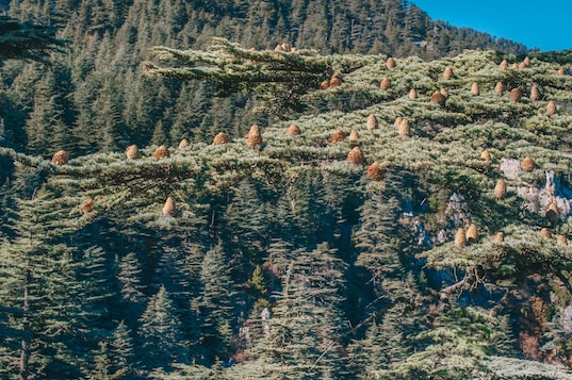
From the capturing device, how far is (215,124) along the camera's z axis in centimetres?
6589

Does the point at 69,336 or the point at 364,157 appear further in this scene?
the point at 69,336

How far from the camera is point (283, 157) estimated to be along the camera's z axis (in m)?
5.98

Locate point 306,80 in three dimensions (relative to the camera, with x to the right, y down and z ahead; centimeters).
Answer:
(29, -158, 851)

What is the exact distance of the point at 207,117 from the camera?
227 ft

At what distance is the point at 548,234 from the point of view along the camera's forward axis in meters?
7.01

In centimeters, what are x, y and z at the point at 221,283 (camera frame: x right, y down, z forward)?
(-514, 741, 4633)

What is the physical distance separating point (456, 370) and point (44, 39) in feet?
25.3

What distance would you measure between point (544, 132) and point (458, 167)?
172 cm

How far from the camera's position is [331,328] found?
32.4 meters

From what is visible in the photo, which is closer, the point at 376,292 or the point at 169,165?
the point at 169,165

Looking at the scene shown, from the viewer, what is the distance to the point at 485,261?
748 cm

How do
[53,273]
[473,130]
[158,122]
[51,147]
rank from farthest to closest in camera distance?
[158,122], [51,147], [53,273], [473,130]

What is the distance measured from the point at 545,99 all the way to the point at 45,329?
17.1 m

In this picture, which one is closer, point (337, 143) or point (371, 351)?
point (337, 143)

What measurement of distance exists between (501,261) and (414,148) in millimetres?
2782

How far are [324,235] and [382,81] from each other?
186ft

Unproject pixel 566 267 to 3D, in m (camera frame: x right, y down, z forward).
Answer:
(3.55, 0.99, 7.47)

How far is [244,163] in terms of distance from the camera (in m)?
5.90

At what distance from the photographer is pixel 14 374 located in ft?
57.9

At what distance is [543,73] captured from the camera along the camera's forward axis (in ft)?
26.0

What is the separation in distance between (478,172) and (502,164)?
1.29 ft

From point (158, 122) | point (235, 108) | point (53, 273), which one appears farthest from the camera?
point (235, 108)
